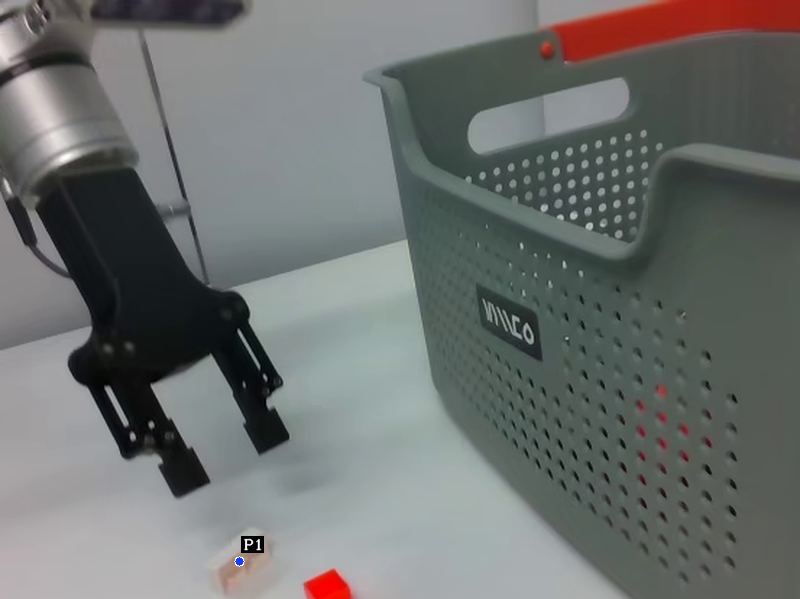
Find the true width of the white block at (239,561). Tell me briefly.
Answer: My estimate is 20 mm.
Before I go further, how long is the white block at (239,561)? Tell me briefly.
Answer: around 37 mm
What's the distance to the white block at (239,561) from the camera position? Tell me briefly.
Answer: Roughly 425 mm from the viewpoint.
